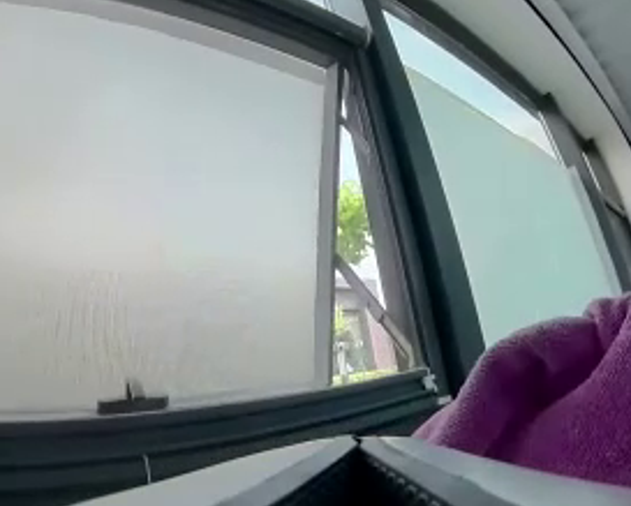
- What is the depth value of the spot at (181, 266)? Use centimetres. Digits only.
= 57.3
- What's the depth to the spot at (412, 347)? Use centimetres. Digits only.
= 50.7
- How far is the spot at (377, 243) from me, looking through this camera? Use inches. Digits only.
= 24.1
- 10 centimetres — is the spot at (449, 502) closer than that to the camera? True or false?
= true
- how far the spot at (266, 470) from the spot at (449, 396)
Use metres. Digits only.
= 0.470
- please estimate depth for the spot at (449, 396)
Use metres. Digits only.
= 0.470
